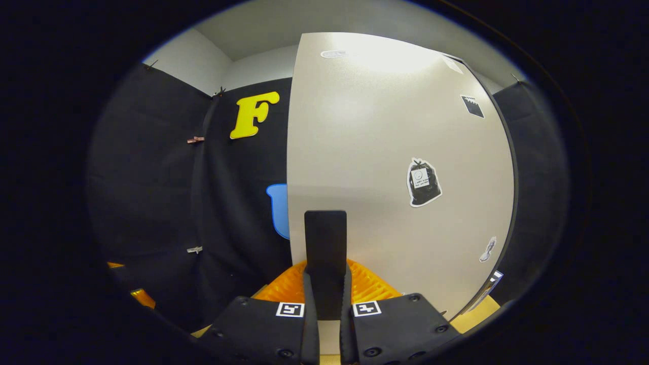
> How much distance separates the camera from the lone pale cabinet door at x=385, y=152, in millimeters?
~155mm
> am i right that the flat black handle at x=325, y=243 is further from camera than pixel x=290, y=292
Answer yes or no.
Yes
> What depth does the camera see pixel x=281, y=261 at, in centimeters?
~71.8cm
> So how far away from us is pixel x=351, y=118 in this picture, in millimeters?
~157mm
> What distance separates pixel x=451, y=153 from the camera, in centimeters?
~15.0cm
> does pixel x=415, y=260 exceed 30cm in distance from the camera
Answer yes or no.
No
